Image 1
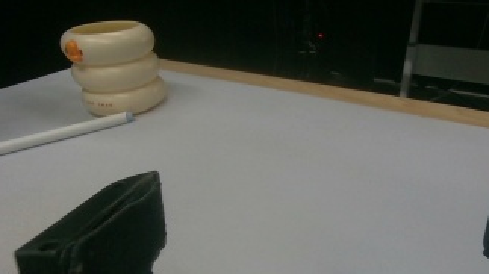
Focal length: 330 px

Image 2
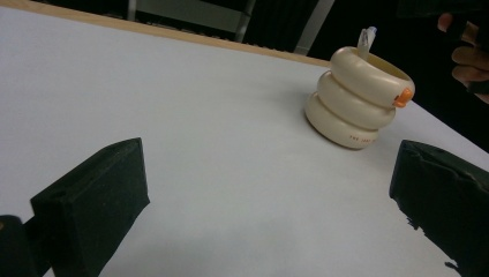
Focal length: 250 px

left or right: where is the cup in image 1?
left
